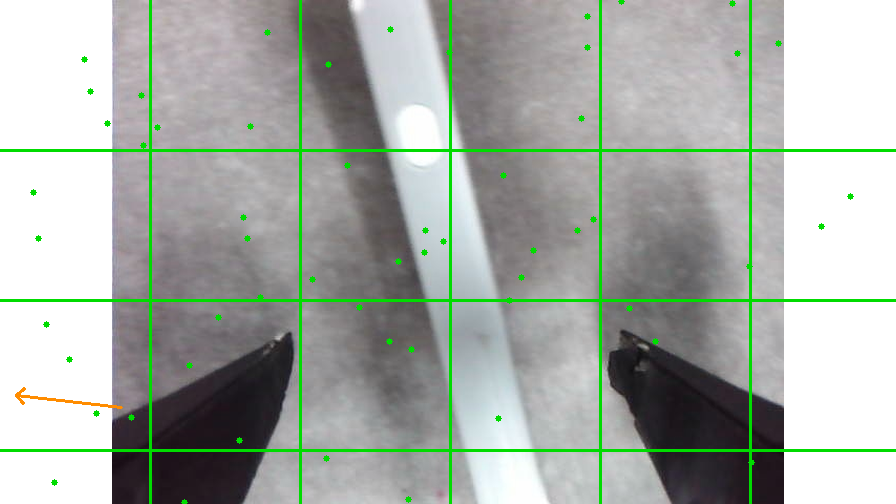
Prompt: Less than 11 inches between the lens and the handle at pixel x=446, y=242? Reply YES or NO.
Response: YES

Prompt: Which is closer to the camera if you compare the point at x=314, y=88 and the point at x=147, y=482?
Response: The point at x=147, y=482

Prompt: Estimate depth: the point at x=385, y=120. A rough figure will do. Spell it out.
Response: Five inches

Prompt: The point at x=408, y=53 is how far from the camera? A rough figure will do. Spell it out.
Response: Five inches

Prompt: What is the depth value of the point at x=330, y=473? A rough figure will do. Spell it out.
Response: Five inches

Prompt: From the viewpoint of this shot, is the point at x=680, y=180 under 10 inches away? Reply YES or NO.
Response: YES

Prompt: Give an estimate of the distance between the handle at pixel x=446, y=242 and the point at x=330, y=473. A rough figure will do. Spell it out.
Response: Three inches

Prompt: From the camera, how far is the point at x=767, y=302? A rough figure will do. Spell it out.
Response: Six inches

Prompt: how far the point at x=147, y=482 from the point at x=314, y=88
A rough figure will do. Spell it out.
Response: Four inches

